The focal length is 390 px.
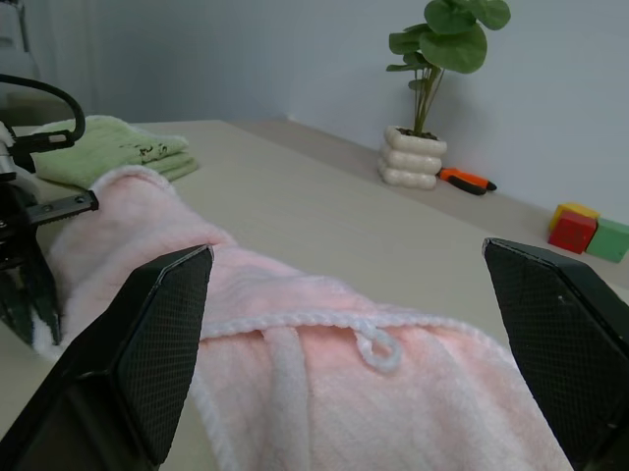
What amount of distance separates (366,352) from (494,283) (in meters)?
0.146

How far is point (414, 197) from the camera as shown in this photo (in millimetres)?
586

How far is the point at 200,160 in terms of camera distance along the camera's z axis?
0.566 m

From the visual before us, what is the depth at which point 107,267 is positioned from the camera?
0.832 feet

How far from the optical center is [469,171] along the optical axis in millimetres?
701

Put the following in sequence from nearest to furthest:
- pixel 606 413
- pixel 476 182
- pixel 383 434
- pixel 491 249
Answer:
pixel 606 413 → pixel 491 249 → pixel 383 434 → pixel 476 182

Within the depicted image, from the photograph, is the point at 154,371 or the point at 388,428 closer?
the point at 154,371

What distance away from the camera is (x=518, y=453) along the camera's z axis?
200 mm

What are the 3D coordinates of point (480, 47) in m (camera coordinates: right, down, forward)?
(0.229, -0.251, 0.518)

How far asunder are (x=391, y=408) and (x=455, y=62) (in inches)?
18.63

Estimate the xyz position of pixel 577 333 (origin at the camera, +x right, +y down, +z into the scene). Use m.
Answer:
(0.047, 0.017, 0.067)

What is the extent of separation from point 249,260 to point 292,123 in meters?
0.635

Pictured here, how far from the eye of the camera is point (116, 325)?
63 millimetres

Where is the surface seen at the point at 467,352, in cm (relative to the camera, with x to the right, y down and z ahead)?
(10.5, 7.9, 25.7)

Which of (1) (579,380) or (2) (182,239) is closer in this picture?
(1) (579,380)

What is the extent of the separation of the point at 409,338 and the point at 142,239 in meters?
0.189

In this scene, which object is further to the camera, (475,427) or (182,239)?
(182,239)

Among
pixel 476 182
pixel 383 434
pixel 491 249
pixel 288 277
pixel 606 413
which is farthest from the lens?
pixel 476 182

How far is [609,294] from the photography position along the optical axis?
0.224 ft

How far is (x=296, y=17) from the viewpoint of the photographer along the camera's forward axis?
0.824 m

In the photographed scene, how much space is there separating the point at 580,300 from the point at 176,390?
0.076 m

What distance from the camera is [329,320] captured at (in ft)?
0.747

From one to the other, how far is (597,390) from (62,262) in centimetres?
28.5
